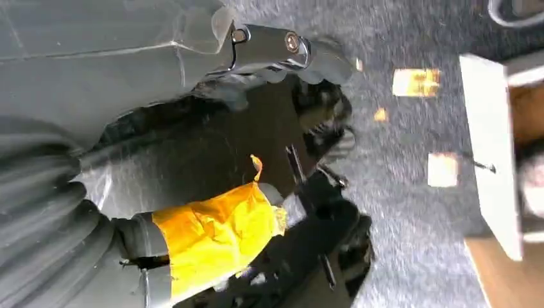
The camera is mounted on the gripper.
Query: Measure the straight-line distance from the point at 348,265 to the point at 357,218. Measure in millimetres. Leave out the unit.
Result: 43
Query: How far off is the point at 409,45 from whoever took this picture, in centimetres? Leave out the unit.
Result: 38.2
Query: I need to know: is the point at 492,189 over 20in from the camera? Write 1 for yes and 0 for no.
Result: 0
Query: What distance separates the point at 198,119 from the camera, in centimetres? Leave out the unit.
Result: 14.3
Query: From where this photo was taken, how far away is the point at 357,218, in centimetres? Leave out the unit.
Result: 26.2
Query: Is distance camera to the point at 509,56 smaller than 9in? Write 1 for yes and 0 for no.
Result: 0
